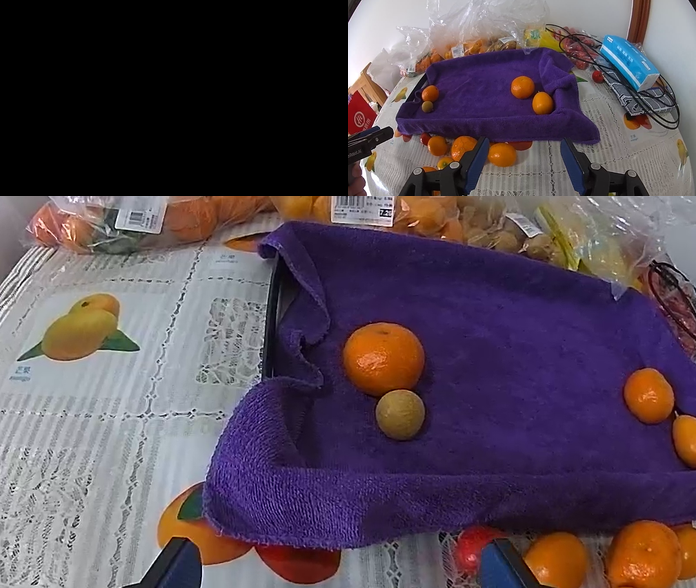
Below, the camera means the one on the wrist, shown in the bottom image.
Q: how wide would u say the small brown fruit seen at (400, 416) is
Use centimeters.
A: 2.5 cm
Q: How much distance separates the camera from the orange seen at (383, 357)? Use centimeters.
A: 20.8 cm
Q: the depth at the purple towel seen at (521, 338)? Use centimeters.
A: 28.5 cm
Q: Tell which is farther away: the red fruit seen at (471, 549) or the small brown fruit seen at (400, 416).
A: The small brown fruit
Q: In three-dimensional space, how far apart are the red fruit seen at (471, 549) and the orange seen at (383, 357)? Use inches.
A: 3.9 in
